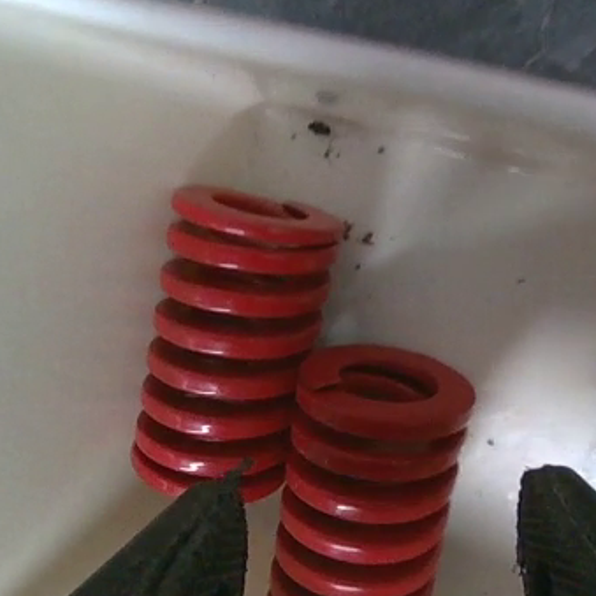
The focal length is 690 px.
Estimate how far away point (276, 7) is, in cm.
13.0
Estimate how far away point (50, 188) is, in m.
0.091
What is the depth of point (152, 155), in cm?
10.6
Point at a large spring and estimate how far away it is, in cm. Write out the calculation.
Position in the image: (385, 410)
Opposite edges: (283, 500), (441, 534)
Span in the image = √((441 - 283)² + (534 - 500)²) = 162 px
True span ≈ 2.6 cm
Depth = focal length · true span / span in the image = 690 · 2.6 / 162 = 11.1 cm
